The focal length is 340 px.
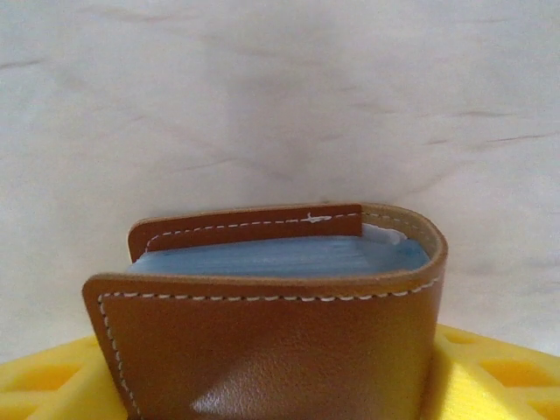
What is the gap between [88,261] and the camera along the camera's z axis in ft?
0.31

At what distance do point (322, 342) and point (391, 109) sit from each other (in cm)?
5.4

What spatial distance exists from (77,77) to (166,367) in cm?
6.5

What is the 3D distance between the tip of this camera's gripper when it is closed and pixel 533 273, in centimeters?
7.5

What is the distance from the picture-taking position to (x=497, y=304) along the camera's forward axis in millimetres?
101

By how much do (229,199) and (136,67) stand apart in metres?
0.04

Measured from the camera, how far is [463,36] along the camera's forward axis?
74 millimetres

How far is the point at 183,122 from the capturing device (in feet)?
0.26

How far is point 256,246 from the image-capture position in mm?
80

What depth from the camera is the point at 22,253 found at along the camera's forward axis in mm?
92

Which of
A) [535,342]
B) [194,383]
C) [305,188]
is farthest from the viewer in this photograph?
[535,342]

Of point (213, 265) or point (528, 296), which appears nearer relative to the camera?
point (213, 265)

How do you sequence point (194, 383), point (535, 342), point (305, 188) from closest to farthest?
point (194, 383)
point (305, 188)
point (535, 342)

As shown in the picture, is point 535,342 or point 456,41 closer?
point 456,41

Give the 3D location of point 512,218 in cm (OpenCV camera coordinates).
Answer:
(6.3, 0.2, 9.1)

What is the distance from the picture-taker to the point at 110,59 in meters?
0.07

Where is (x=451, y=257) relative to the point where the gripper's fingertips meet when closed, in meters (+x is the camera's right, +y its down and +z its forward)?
(0.048, -0.022, 0.002)

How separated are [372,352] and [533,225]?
2.52 inches

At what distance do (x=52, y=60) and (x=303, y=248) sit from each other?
6.9cm

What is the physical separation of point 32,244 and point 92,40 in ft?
0.18

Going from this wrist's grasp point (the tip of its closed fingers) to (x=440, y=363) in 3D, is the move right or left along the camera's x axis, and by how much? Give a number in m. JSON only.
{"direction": "right", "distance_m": 0.035}

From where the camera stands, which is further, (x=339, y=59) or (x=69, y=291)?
(x=69, y=291)

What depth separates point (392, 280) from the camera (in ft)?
0.18

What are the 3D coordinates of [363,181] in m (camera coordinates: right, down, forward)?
(0.022, -0.007, 0.086)

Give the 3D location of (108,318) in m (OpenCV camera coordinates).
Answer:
(-0.031, 0.020, 0.063)

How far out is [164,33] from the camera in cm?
7.3
